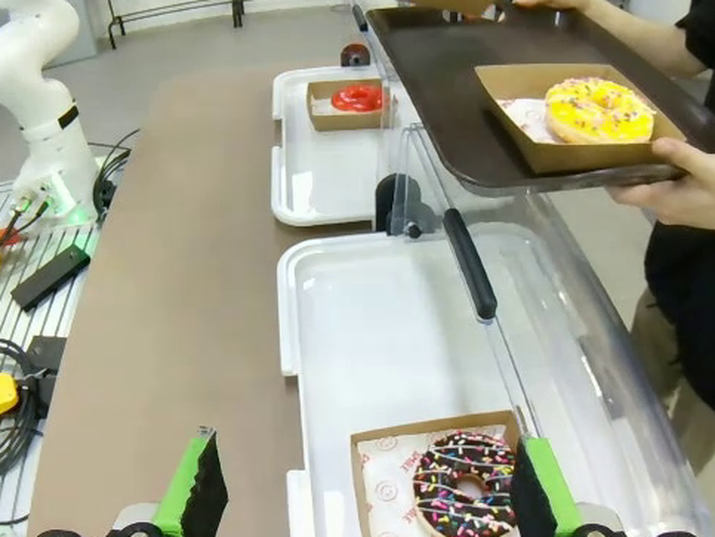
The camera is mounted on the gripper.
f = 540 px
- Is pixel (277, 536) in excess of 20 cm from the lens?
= yes
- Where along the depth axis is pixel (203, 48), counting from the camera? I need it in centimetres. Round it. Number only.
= 346
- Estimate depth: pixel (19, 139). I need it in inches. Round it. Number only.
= 113
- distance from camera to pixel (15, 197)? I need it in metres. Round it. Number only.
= 0.88
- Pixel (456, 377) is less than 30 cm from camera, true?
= no
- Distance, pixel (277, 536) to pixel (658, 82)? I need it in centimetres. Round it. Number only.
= 53
